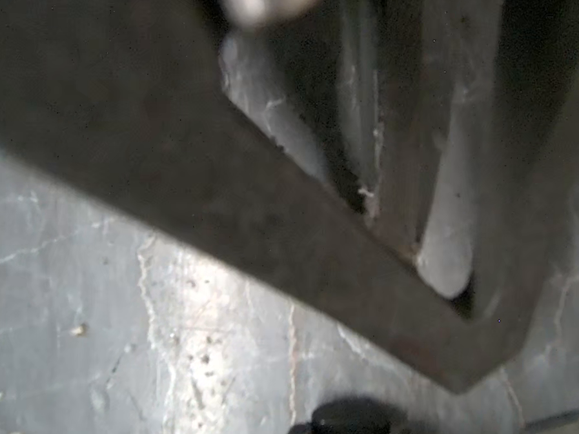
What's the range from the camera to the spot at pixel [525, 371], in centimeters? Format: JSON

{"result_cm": 9.0}

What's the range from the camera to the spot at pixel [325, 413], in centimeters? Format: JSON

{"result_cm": 9.8}

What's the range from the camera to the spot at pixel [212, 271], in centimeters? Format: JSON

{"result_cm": 11.0}

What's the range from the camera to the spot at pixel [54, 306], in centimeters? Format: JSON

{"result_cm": 12.2}

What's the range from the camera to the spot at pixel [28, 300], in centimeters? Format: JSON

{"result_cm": 12.4}

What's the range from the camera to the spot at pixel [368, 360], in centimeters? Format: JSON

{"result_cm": 9.9}

